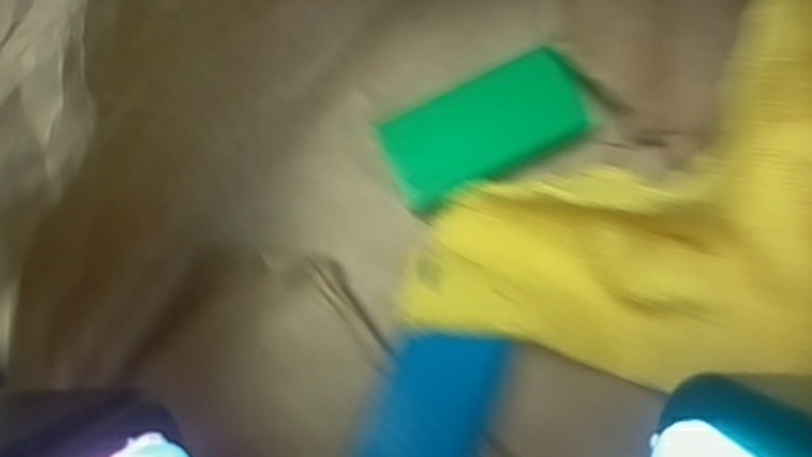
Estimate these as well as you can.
Locate the yellow cloth with one point.
[768, 245]

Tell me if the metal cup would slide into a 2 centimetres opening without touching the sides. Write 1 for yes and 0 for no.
Not in frame

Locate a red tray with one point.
Not in frame

To pick up the green block, how wide is it across? Spell it out.
Three centimetres

Is a blue block visible? Write 1 for yes and 0 for no.
1

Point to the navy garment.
Navy garment not visible

